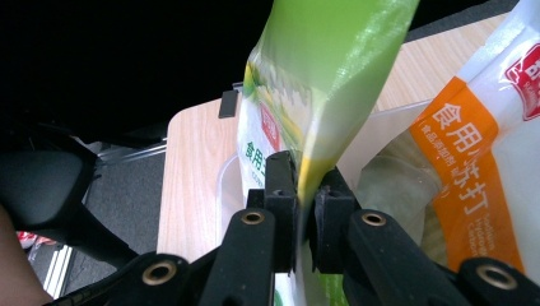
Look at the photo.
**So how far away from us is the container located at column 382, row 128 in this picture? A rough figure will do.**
191 millimetres.

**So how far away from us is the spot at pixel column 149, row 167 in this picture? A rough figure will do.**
1184 millimetres.

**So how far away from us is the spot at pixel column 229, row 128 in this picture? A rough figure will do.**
336 millimetres.

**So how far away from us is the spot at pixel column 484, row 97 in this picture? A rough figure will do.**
137 millimetres.

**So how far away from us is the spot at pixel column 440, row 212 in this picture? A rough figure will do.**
135 millimetres.

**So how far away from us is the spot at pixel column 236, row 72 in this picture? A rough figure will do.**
889 millimetres.

